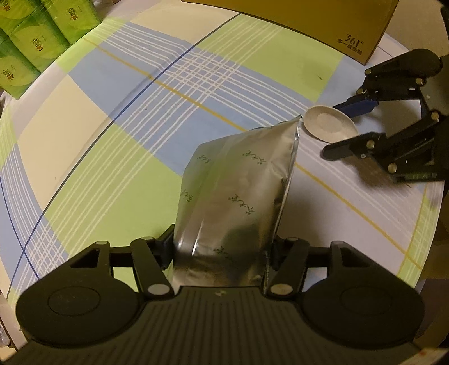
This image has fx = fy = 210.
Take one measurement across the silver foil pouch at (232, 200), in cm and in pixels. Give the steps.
Physical span ~ 6.6 cm
Endpoints: (180, 192), (282, 208)
Span in pixels = sqrt((282 - 180)**2 + (208 - 192)**2) = 103 px
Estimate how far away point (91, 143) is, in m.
0.205
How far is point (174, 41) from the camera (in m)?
0.242
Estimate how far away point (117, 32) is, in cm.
26.8
